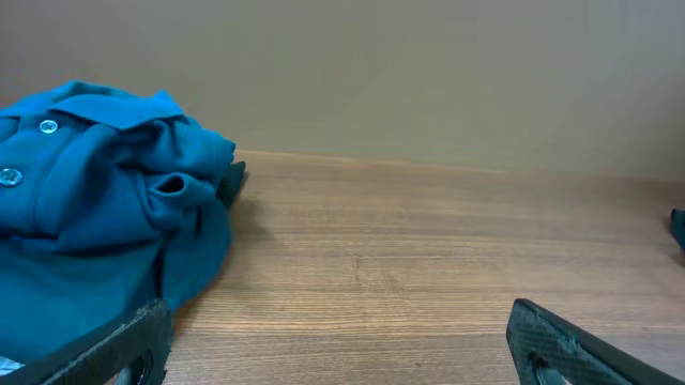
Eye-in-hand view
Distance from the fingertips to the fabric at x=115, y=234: 22.6 cm.
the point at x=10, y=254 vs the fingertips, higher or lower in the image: Higher.
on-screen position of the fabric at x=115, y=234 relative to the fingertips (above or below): Above.
